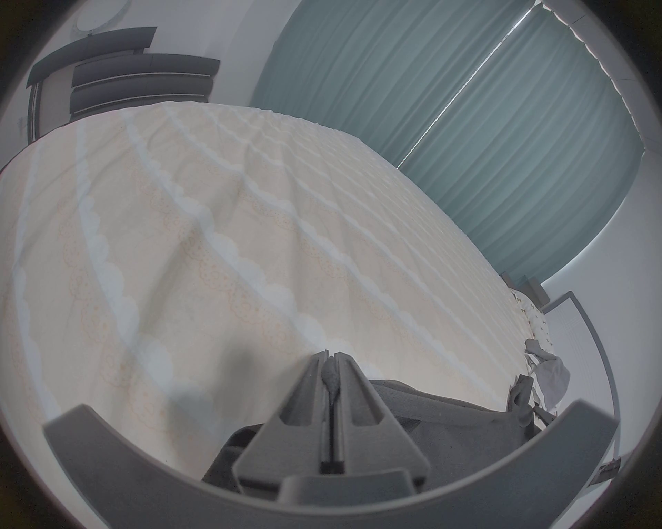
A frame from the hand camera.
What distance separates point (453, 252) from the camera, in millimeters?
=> 451 millimeters
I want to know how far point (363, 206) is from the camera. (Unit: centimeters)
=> 28.7 centimeters
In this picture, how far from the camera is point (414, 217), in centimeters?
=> 42.5 centimeters
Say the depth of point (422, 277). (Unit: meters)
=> 0.247 meters
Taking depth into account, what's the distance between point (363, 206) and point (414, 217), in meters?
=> 0.213 meters
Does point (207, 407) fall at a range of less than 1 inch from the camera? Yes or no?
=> No
